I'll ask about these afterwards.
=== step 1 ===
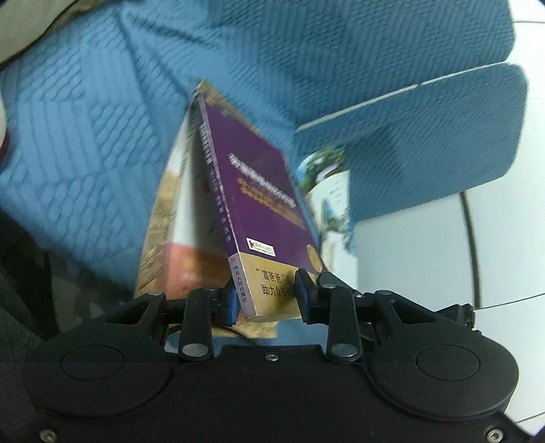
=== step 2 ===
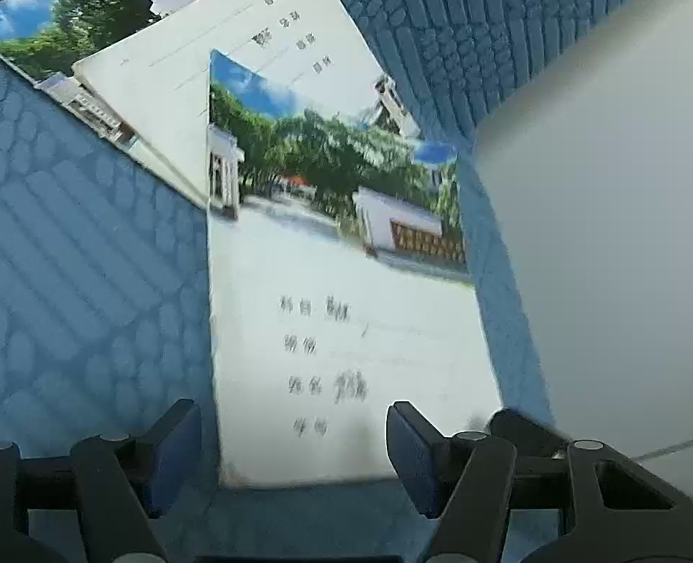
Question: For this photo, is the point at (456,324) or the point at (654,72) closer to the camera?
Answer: The point at (456,324)

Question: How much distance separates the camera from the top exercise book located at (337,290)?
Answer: 241 millimetres

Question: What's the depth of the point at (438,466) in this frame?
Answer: 106 millimetres

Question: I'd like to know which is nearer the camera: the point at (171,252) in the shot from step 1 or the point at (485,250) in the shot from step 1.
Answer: The point at (171,252) in the shot from step 1

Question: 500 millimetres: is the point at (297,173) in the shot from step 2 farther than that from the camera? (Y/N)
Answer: N

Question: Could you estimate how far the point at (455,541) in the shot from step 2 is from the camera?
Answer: 66 millimetres

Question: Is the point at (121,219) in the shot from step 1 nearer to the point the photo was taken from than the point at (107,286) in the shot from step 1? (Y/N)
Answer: N

